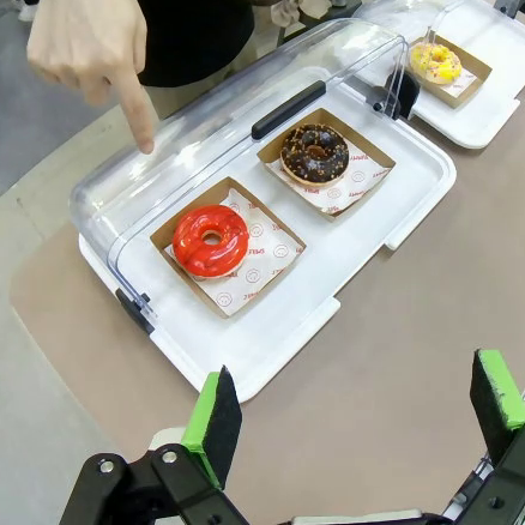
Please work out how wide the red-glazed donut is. 0.088 meters.
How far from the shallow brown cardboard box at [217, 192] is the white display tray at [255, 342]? 0.195 meters.
